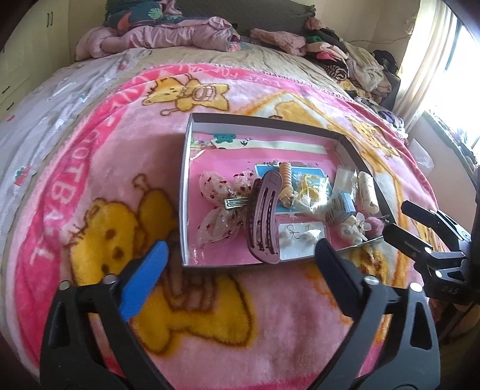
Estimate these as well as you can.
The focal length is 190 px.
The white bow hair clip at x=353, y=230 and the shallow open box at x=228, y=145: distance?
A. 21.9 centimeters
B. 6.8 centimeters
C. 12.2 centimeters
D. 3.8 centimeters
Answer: A.
